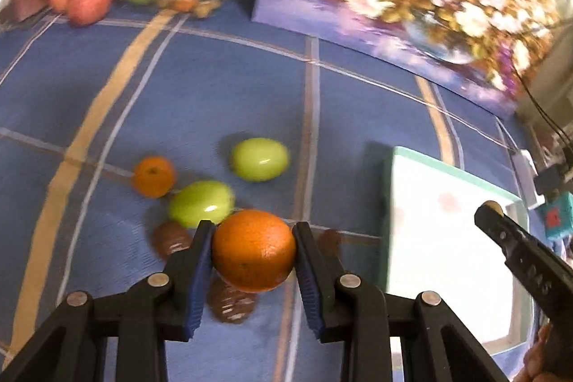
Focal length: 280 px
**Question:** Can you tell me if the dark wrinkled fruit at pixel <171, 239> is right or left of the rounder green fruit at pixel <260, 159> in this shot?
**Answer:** left

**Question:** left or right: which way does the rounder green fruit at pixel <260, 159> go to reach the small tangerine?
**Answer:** left

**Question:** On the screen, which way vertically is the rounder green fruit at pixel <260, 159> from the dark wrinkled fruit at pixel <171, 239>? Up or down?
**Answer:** up

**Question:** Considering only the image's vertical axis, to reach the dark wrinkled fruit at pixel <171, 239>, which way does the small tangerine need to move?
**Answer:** down

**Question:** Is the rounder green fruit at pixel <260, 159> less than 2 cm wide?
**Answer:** No.

